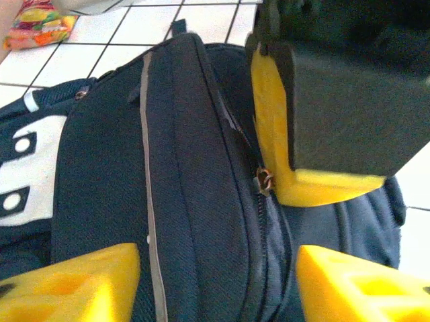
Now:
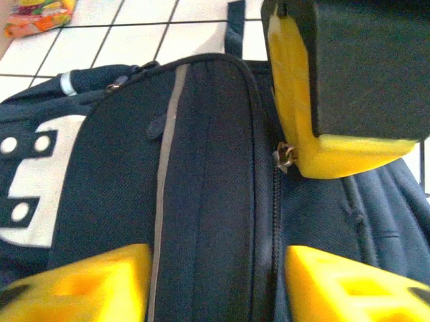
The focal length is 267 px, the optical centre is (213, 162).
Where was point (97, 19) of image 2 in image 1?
[95, 37]
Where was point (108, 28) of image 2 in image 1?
[105, 46]
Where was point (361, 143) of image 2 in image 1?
moved
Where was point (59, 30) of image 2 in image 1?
[57, 45]
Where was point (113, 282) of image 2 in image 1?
on the gripper
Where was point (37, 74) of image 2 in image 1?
[32, 84]
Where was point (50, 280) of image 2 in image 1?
on the gripper
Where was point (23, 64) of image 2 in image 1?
[18, 74]
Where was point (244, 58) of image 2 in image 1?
hidden
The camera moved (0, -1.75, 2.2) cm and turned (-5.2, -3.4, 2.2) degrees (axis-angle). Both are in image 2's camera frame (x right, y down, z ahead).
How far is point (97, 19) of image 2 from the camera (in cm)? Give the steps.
In image 1: (95, 37)
Lens distortion: small
With the camera's turn undone = (95, 37) rotated by (5.2, 3.4, -2.2) degrees = (103, 14)
Parallax in x = 103 - 97 = 6 px, too small to triangulate
Depth by eye: about 42.1 cm
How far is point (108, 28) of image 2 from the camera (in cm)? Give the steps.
In image 1: (105, 46)
Lens distortion: small
With the camera's turn undone = (105, 46) rotated by (5.2, 3.4, -2.2) degrees = (114, 23)
Parallax in x = 114 - 108 = 6 px, too small to triangulate
Depth by eye: about 40.4 cm
